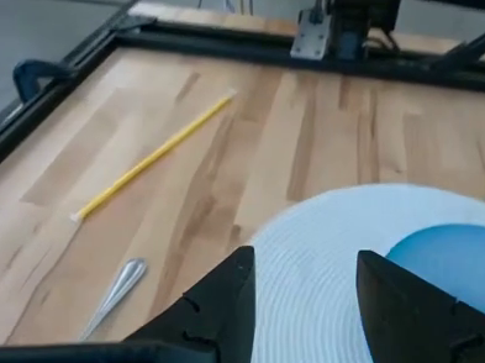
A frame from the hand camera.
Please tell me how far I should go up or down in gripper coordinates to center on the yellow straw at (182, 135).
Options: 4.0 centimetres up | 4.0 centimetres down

4.0 centimetres down

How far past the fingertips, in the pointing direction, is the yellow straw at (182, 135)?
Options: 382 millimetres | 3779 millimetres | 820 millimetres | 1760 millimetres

382 millimetres

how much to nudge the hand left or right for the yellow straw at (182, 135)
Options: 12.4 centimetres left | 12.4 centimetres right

12.4 centimetres left

